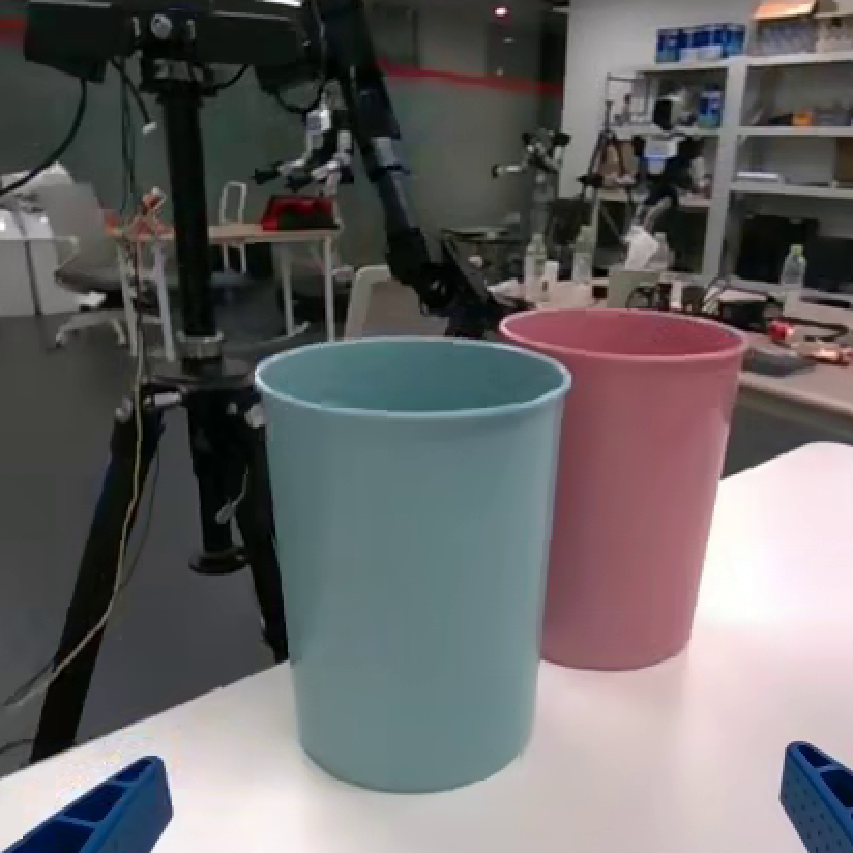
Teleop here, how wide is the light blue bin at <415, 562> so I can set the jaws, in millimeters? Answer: 142 mm
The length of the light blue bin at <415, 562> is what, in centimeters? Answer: 26.9 cm
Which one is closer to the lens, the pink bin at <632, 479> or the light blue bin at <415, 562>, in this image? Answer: The light blue bin
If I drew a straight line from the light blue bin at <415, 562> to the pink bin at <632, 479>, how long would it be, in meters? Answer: 0.179 m
